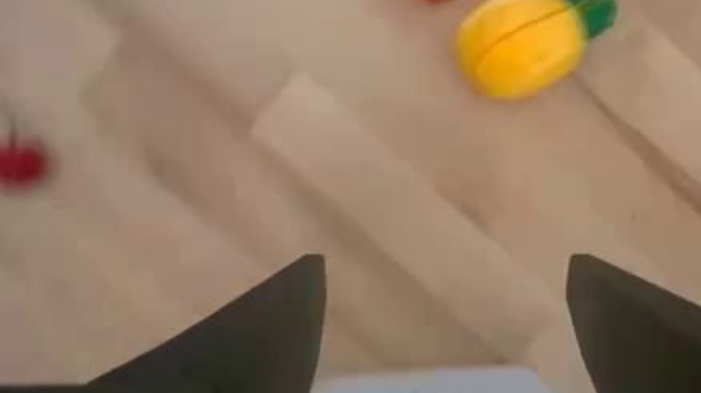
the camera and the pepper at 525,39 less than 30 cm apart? yes
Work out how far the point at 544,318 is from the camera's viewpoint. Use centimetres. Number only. 27.7
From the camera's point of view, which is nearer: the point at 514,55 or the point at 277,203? point at 514,55
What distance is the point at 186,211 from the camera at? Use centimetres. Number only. 28.5
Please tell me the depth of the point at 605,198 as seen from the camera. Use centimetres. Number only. 26.5
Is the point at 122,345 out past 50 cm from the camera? no
